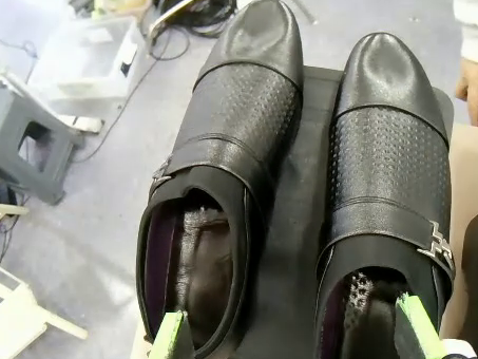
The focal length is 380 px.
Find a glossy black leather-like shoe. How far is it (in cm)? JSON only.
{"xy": [211, 192], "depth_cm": 20.1}
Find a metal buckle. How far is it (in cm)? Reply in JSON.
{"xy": [441, 250], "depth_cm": 19.9}
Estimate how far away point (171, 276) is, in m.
0.263
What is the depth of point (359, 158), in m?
0.224
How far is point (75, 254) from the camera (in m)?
1.350
